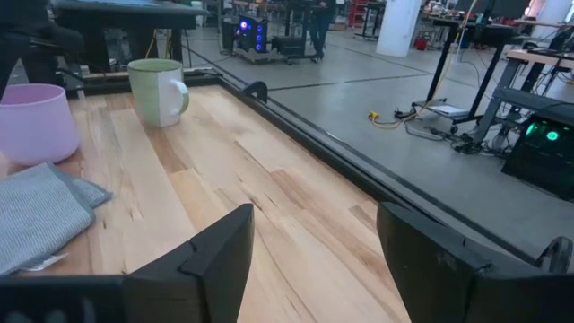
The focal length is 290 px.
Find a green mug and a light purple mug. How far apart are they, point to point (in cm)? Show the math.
Green mug: pixel (160, 92), depth: about 48.2 cm
Light purple mug: pixel (39, 133), depth: about 36.2 cm
Offset in the image plane: about 12.8 cm
Depth offset = 48.2 - 36.2 = 12.0 cm
Total distance = sqrt(offset in the image plane^2 + depth offset^2) = sqrt(12.8^2 + 12.0^2) = 17.5 cm
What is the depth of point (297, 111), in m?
3.095
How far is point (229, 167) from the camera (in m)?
0.435
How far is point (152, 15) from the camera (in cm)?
97.7
